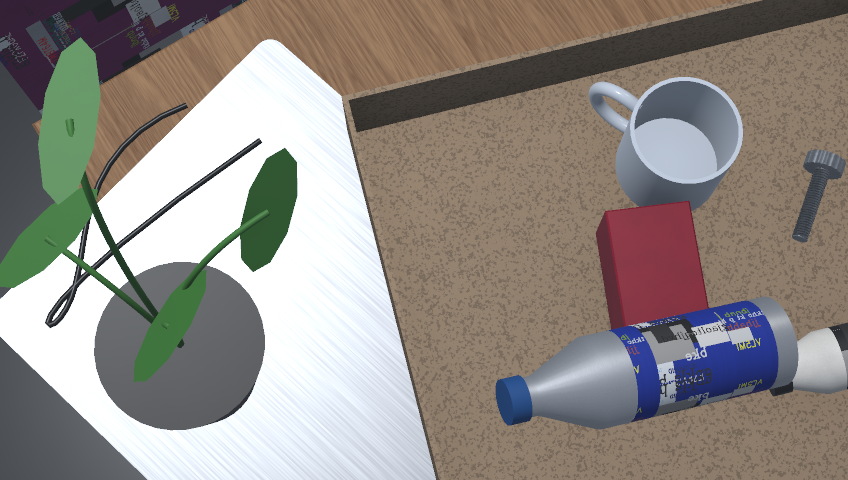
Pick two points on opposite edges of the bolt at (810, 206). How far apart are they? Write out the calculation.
Actual span ~ 6.9 cm
Endpoints: (799, 240), (828, 151)
Span in the image = sqrt((828 - 799)**2 + (240 - 151)**2) = 94 px
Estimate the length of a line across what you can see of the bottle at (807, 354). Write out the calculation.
Actual span ~ 4.0 cm
Endpoints: (807, 334), (809, 391)
Span in the image = sqrt((809 - 807)**2 + (391 - 334)**2) = 57 px
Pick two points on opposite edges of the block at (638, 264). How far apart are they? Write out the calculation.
Actual span ~ 6.9 cm
Endpoints: (602, 271), (698, 254)
Span in the image = sqrt((698 - 602)**2 + (271 - 254)**2) = 97 px
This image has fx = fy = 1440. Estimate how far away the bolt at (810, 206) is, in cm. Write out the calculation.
Depth = focal length * actual span / span in the image = 1440 * 6.9 / 94 = 105.7 cm
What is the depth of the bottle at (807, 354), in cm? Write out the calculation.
Depth = focal length * actual span / span in the image = 1440 * 4.0 / 57 = 101.1 cm
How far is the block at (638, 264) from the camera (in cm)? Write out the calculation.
Depth = focal length * actual span / span in the image = 1440 * 6.9 / 97 = 102.4 cm
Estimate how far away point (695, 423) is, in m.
1.025
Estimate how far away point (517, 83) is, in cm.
106.7
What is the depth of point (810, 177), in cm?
107.1
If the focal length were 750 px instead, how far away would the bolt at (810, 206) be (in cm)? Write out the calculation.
Depth = focal length * actual span / span in the image = 750 * 6.9 / 94 = 55.1 cm
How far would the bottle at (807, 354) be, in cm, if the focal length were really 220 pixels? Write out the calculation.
Depth = focal length * actual span / span in the image = 220 * 4.0 / 57 = 15.4 cm
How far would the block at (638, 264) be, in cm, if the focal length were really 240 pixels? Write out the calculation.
Depth = focal length * actual span / span in the image = 240 * 6.9 / 97 = 17.1 cm
